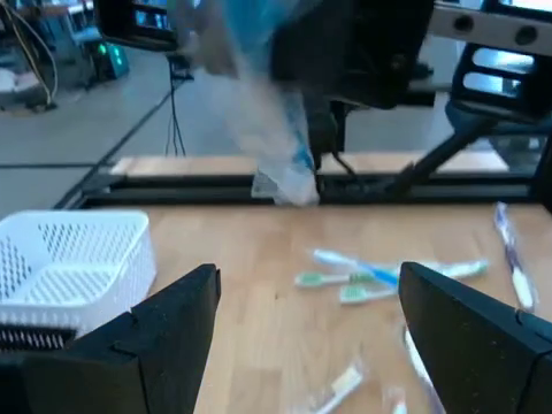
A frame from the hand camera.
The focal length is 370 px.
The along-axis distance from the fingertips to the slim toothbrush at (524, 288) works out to 26 cm.
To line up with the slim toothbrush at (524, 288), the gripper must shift right.
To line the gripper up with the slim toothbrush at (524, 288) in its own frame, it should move 27 cm to the right and 17 cm down.
